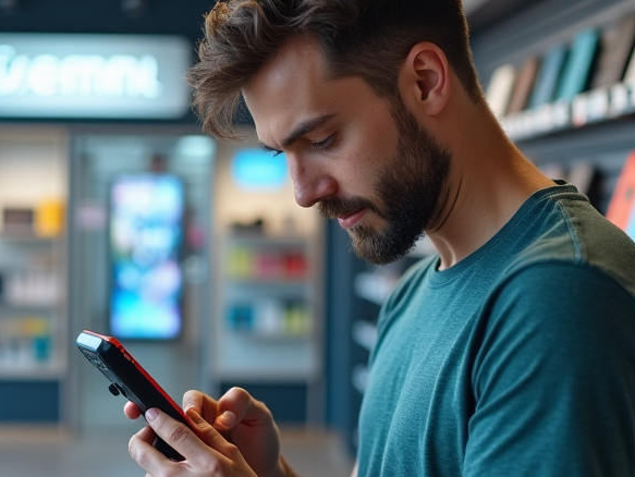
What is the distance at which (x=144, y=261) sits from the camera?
26.3 ft

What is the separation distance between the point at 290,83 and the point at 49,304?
691cm

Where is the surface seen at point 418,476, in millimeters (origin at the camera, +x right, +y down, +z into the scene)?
(125, 295, 1165)

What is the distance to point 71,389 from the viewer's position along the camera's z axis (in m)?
7.62

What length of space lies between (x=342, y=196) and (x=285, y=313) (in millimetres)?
6756

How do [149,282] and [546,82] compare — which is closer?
[546,82]

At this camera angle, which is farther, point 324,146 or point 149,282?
point 149,282

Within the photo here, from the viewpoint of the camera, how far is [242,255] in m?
7.96

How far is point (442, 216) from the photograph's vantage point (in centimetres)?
124

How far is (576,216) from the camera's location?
1097 mm

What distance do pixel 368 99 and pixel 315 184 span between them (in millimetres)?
139

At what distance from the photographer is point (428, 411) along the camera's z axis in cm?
114

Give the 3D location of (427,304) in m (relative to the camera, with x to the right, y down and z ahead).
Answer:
(0.15, 0.09, 1.32)

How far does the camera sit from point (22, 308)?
7.88m

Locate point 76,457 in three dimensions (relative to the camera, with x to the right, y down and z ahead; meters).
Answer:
(-1.81, 1.65, 6.93)

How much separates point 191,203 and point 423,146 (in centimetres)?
704

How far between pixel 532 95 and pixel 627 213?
1.07 m

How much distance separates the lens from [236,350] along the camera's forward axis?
26.3ft

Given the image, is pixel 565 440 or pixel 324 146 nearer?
pixel 565 440

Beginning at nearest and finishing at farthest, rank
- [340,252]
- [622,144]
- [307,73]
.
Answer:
[307,73] < [622,144] < [340,252]

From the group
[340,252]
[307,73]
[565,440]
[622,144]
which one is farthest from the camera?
[340,252]

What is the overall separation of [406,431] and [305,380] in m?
6.88

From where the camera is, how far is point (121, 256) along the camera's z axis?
7.98 m
